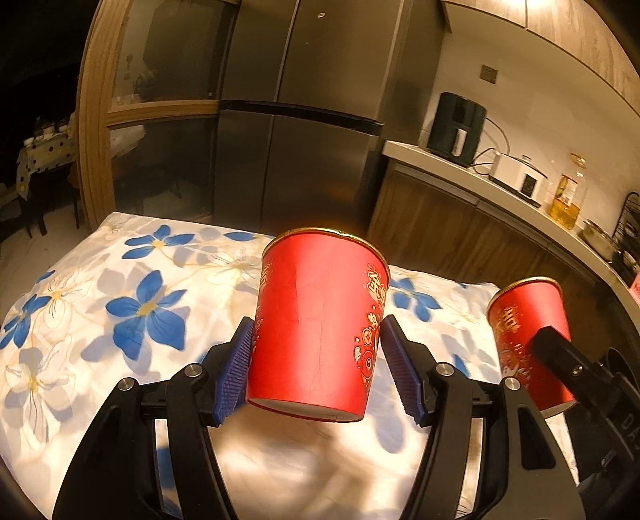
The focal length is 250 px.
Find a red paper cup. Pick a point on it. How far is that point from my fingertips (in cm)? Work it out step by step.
Where the fingertips would meet: at (317, 326), depth ≈ 13.1 cm
Red paper cup: at (325, 280), depth ≈ 10.5 cm
Ahead = object depth - fingertip depth = 10.5 - 13.1 = -2.6 cm
Right of the fingertips ≈ 0.3 cm
Down from the fingertips ≈ -2.7 cm
Distance = sqrt(ahead^2 + right^2 + down^2) = sqrt((-2.6)^2 + 0.3^2 + (-2.7)^2) = 3.8 cm
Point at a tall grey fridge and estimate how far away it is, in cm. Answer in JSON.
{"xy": [323, 80], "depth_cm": 58.7}
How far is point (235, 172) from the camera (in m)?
0.932
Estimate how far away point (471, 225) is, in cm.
66.3
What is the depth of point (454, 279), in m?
0.760
